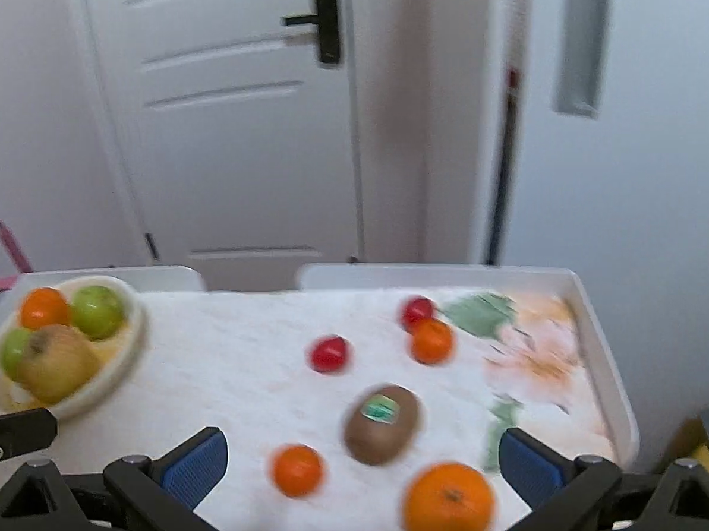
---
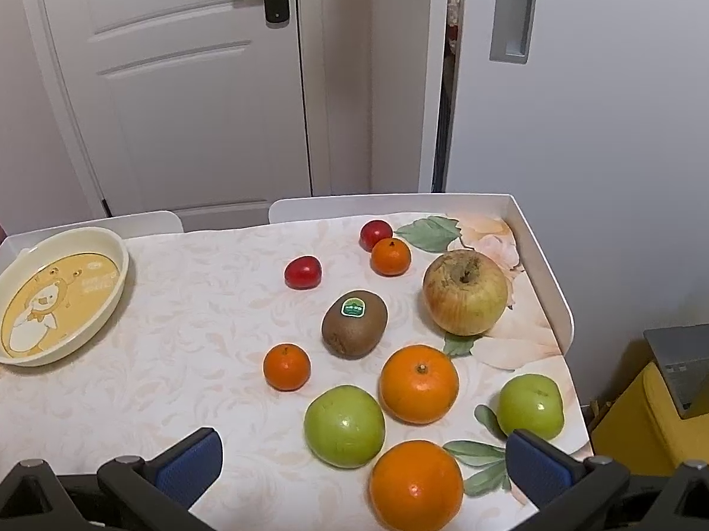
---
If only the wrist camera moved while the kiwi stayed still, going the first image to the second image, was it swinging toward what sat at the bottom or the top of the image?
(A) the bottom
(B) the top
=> A
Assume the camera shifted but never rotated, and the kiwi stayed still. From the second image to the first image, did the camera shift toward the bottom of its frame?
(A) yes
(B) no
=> B
